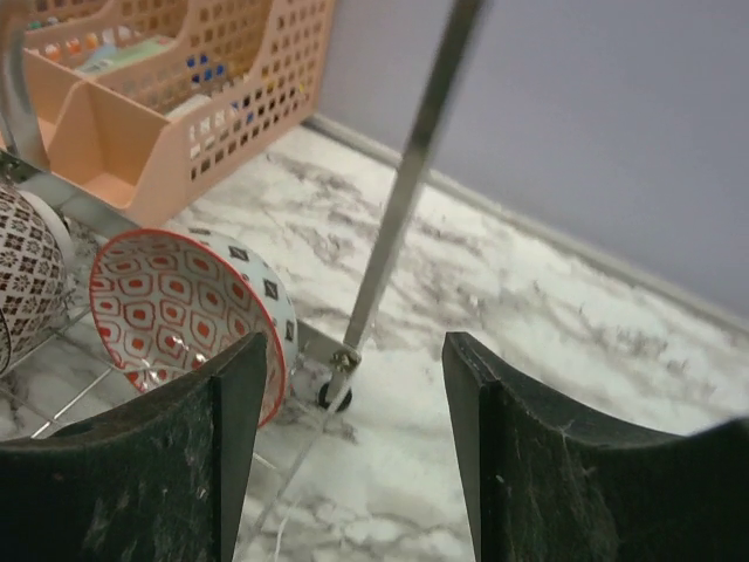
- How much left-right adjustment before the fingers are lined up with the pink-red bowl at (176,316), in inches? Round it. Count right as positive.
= -4
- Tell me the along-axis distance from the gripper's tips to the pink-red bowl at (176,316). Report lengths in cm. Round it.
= 7
